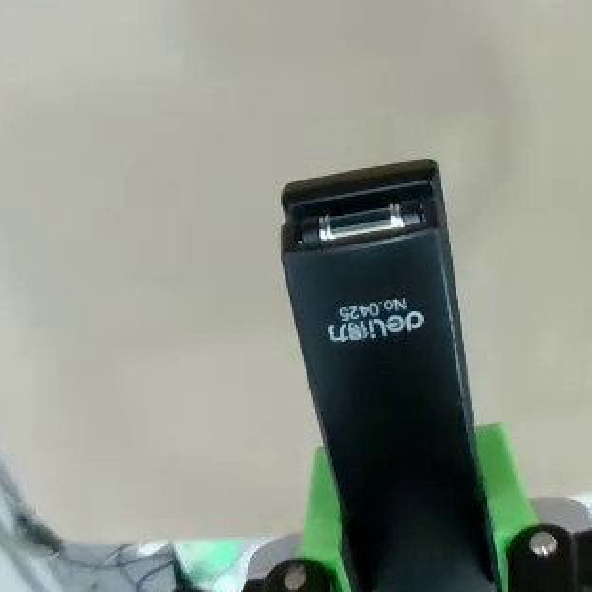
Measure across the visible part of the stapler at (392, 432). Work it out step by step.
True size ≈ 2.7 cm
Opposite edges: (322, 444), (473, 419)
Apparent size = √((473 - 322)² + (444 - 419)²) = 153 px
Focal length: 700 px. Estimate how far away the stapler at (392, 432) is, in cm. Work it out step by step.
Distance from the camera = focal length × true size / apparent size = 700 × 2.7 / 153 = 12.4 cm
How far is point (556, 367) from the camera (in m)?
0.413
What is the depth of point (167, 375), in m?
0.393
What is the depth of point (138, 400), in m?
0.402
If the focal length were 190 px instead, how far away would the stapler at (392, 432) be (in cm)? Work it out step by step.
Distance from the camera = focal length × true size / apparent size = 190 × 2.7 / 153 = 3.4 cm
